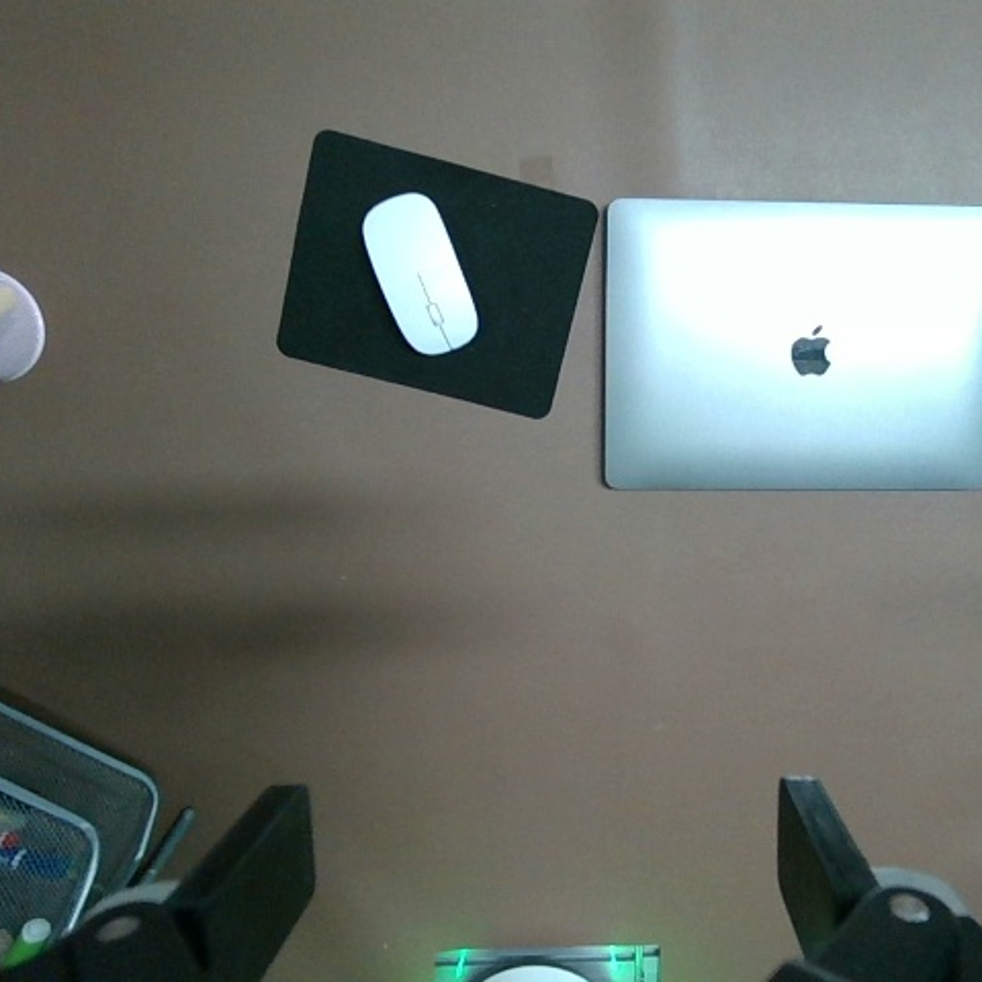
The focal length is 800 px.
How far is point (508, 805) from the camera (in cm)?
65.8
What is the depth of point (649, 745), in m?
0.652
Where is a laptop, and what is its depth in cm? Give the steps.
Pixel: (800, 346)
Edge pixels: (808, 487), (811, 203)
Span in the image = sqrt((811 - 808)**2 + (487 - 203)**2) = 284 px
Actual span ~ 21.0 cm
Distance = focal length * actual span / span in the image = 800 * 21.0 / 284 = 59.2 cm
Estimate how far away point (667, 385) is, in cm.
59.2
